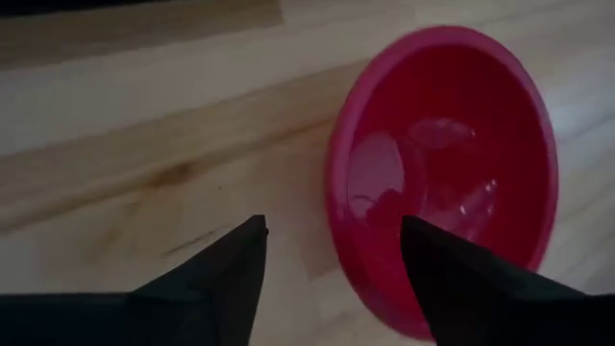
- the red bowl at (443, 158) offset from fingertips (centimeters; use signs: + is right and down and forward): [5.6, -1.1, 5.1]
